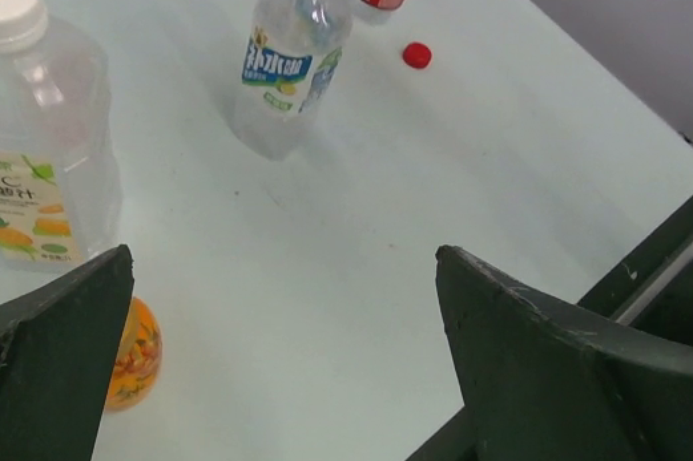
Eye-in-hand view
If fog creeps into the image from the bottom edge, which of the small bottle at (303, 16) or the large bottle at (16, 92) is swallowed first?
the large bottle

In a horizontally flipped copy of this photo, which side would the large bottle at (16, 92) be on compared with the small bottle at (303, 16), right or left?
right

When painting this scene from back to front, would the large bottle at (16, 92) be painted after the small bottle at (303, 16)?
yes

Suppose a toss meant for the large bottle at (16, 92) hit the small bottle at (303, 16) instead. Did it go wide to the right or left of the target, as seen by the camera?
right

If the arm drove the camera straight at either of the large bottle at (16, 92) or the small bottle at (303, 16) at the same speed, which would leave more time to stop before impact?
the small bottle

